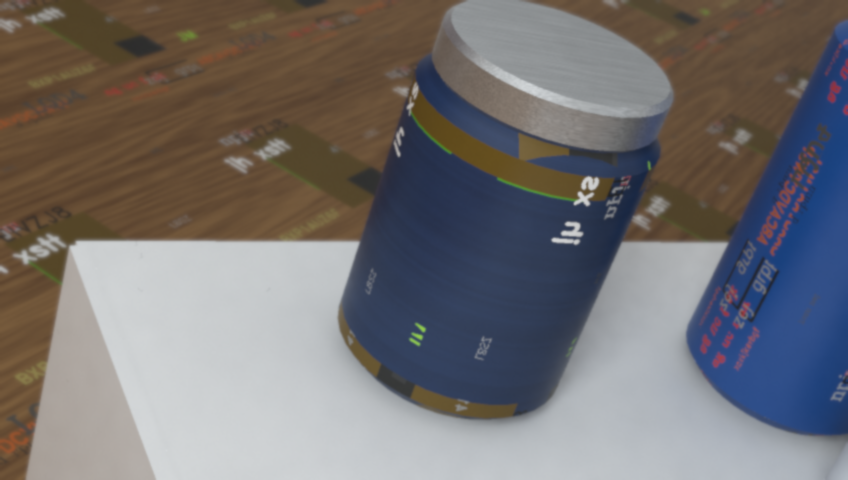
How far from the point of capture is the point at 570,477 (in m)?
0.407

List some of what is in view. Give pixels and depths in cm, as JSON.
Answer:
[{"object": "jar", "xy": [501, 207], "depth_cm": 36.9}]

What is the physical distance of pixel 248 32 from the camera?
4.520 ft

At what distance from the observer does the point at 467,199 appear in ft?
1.221

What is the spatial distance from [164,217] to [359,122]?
0.301 meters

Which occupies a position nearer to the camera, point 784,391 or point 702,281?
point 784,391

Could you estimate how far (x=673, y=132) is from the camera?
1.495 m

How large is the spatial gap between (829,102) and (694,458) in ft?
0.414

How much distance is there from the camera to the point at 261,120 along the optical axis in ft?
3.997

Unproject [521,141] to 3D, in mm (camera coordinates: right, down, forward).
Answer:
(27, -28, 363)

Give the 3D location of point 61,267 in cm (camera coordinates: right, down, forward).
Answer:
(-26.2, 2.0, 93.6)

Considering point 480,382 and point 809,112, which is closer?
point 480,382

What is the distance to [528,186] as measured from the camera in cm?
36.5

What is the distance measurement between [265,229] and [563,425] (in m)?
0.658

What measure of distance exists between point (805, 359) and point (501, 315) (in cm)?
12.3

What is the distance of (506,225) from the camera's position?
0.372 m

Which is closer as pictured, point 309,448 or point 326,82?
point 309,448

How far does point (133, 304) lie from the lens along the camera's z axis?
16.36 inches
